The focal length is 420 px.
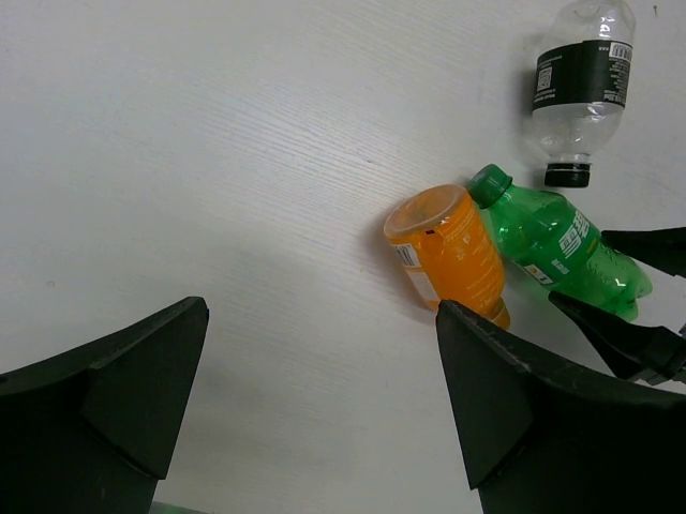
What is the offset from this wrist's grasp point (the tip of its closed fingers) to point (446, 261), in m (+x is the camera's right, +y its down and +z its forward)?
(0.077, -0.016, 0.120)

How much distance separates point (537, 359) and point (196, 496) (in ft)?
1.00

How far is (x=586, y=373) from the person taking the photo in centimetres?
8.4

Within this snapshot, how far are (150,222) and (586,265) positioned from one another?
318 mm

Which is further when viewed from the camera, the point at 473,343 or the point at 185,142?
the point at 185,142

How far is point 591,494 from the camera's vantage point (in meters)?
0.07

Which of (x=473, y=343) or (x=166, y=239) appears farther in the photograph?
(x=166, y=239)

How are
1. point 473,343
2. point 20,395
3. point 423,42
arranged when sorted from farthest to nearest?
point 423,42 > point 473,343 > point 20,395

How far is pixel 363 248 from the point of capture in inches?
12.89

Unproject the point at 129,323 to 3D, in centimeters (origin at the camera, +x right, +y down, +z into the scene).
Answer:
(-14.6, 4.5, 29.6)

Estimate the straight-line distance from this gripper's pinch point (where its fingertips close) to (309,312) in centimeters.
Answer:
17.3

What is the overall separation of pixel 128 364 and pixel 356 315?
0.24m

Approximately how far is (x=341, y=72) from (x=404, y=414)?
27.4 centimetres

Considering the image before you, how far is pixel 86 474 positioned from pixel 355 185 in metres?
0.27

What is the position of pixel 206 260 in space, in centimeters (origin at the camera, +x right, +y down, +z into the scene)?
(-9.3, 0.0, 30.5)

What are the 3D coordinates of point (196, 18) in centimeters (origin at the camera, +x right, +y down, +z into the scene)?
(-9.9, -17.3, 29.7)

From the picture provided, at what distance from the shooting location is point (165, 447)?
11.5cm

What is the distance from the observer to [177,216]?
11.81 inches

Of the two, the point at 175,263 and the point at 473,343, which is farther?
the point at 175,263

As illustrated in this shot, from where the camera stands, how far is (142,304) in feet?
0.97

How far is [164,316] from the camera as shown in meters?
0.12

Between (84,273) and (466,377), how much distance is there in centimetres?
27.3

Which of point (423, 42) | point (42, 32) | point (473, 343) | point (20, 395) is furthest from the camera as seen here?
point (423, 42)

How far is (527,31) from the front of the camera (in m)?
0.35

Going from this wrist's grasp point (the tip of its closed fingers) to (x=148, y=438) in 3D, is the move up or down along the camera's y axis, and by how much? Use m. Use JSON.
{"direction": "down", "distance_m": 0.027}

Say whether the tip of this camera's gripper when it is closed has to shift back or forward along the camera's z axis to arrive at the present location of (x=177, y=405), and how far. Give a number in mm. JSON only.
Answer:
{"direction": "back", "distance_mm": 27}

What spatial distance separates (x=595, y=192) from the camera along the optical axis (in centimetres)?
36.8
